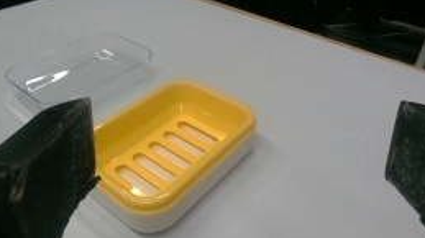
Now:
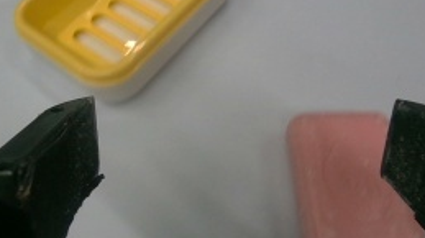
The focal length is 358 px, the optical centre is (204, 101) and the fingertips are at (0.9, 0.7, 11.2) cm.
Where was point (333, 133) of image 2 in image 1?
out of view
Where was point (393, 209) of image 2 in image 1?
out of view
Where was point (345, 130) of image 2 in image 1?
out of view
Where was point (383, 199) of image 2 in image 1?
out of view
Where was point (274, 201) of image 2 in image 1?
out of view
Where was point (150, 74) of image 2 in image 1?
[184, 209]
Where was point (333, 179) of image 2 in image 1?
out of view
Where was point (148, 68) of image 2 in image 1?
[183, 203]
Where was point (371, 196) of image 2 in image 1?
out of view
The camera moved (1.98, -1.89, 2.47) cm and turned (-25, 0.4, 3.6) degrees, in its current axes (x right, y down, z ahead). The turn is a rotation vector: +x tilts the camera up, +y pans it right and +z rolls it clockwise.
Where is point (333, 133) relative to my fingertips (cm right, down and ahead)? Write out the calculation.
In image 1: out of view, so can't triangulate
Estimated depth ~ 18.1 cm
Right of the camera = (x - centre x) * depth / focal length = (333 - 204) * 18.1 / 358 = 6.5 cm
Down from the camera = (y - centre y) * depth / focal length = (133 - 101) * 18.1 / 358 = 1.6 cm
From the fingertips = (right, down, depth) - fingertips = (6.5, 1.6, 18.1) - (0.9, 0.7, 11.2) = (5.6, 0.9, 6.9) cm
If I closed now, would that point be between the fingertips? no
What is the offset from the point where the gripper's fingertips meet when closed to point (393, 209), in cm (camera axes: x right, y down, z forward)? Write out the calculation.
In image 1: out of view, so can't triangulate
Estimated depth ~ 15.9 cm
Right of the camera = (x - centre x) * depth / focal length = (393 - 204) * 15.9 / 358 = 8.4 cm
Down from the camera = (y - centre y) * depth / focal length = (209 - 101) * 15.9 / 358 = 4.8 cm
From the fingertips = (right, down, depth) - fingertips = (8.4, 4.8, 15.9) - (0.9, 0.7, 11.2) = (7.5, 4.1, 4.7) cm
If I closed now, would that point be between the fingertips? no
